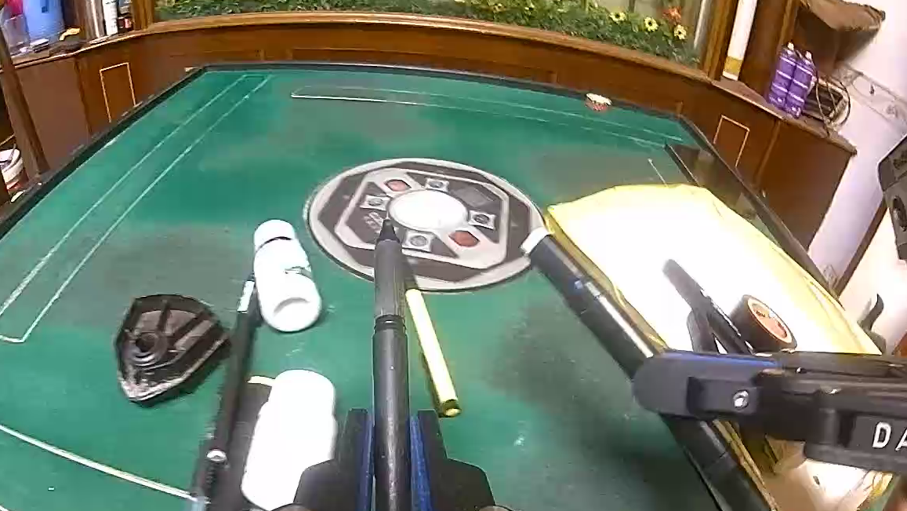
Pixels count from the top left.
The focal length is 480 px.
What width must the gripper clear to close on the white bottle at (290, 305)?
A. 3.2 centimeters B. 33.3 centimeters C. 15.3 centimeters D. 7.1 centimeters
A. 3.2 centimeters
